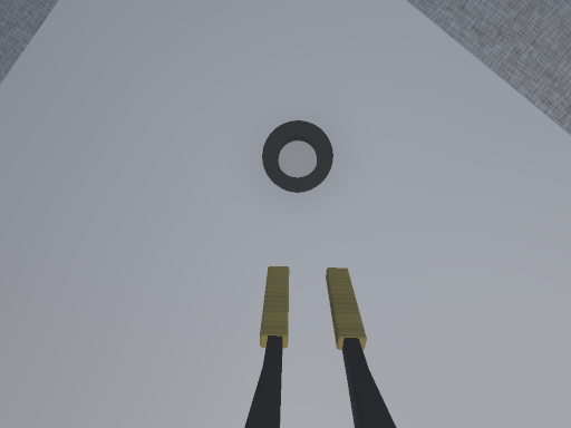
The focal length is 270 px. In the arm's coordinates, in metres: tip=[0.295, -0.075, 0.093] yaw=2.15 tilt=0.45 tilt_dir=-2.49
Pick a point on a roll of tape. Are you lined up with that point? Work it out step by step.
Roll of tape: at (293, 135)
Spot straight below the gripper: (303, 242)
Gap right in the image ≈ -0.010 m
Gap up in the image ≈ 0.085 m
Image right, in the arm's axes = (cos(yaw), sin(yaw)) = (cos(2.15), sin(2.15)) = (-0.547, 0.837)
Image up, in the arm's axes = (-sin(yaw), cos(yaw)) = (-0.837, -0.547)
Move = gap right × image right + gap up × image up = -0.010 × (-0.547, 0.837) + 0.085 × (-0.837, -0.547) = (-0.066, -0.055) m
New position = tip + move = (0.295, -0.075) + (-0.066, -0.055) = (0.229, -0.130) m
Length of the move = √((-0.066)² + (-0.055)²) = 0.086 m
Lined up (within 0.02 m)? 0.086 ≥ 0.02, so no
